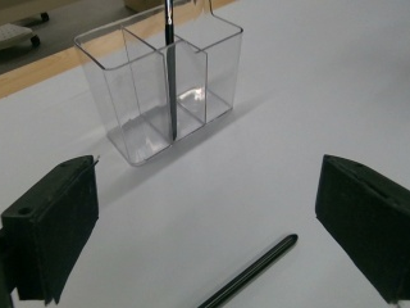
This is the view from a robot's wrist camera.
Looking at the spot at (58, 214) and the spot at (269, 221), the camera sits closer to the spot at (58, 214).
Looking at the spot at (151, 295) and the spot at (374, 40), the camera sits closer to the spot at (151, 295).
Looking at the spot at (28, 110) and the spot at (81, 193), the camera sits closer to the spot at (81, 193).
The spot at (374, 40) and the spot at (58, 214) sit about 459 millimetres from each other.
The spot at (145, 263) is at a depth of 191 millimetres.
